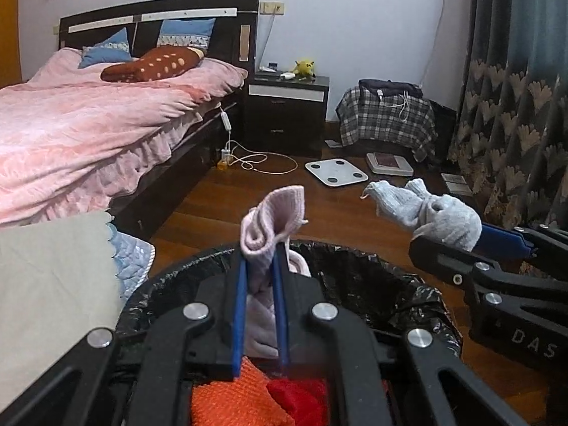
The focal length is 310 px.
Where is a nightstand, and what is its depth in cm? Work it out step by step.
Position in the image: (286, 112)
Opposite edges: (244, 109), (325, 117)
Apparent span = sqrt((325 - 244)^2 + (117 - 109)^2) = 81 px
Physical span ≈ 50.1 cm
Distance from the camera = focal length * physical span / apparent span = 310 * 50.1 / 81 = 191.7 cm
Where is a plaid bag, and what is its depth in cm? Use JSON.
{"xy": [403, 121], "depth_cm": 180.0}
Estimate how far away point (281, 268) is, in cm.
10.1
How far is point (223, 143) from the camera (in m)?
1.816
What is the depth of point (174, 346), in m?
0.064
